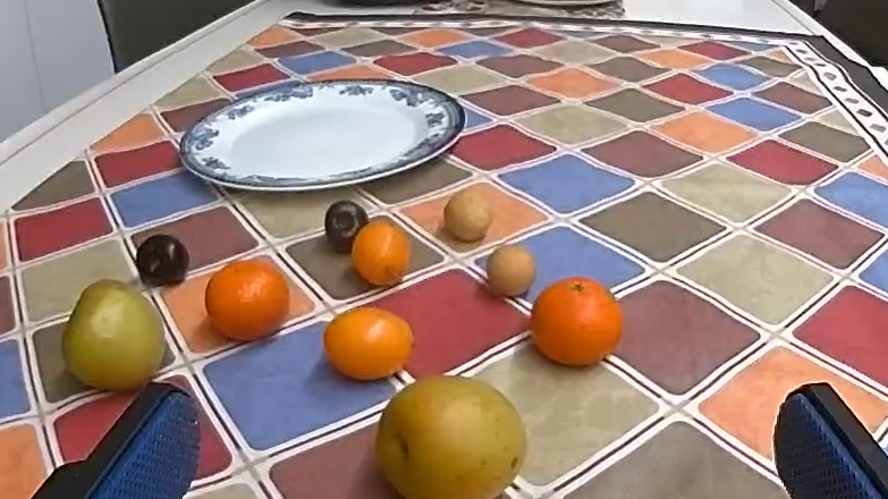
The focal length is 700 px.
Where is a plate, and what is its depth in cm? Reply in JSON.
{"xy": [304, 133], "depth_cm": 52.8}
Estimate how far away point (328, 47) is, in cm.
77.1
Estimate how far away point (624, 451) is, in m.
0.246
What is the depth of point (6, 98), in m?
1.037
